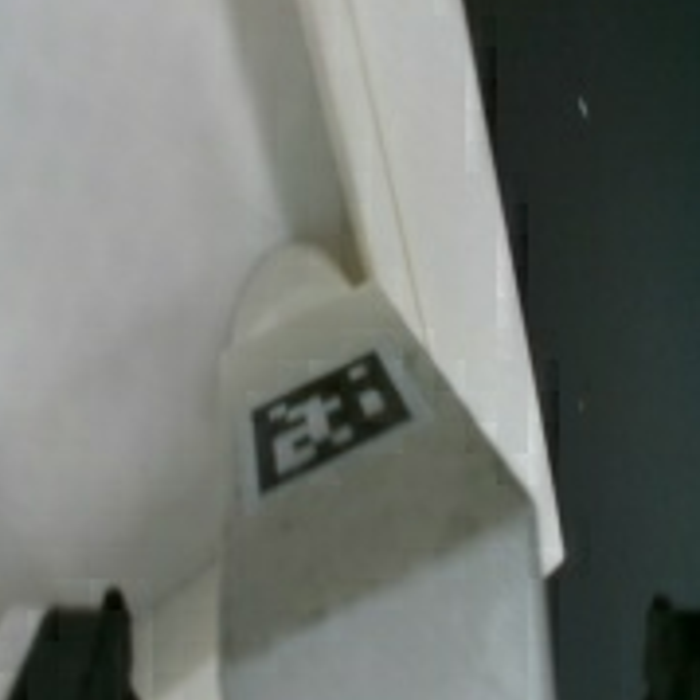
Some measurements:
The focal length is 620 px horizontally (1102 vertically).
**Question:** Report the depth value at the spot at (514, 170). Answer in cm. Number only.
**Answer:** 15.7

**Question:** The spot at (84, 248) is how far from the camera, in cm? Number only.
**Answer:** 13.9

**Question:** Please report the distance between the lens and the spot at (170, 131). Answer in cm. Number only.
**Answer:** 13.8

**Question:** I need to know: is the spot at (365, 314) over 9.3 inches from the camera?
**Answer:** no

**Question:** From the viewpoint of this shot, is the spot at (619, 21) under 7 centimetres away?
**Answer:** no

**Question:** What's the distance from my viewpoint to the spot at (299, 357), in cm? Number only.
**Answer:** 10.6

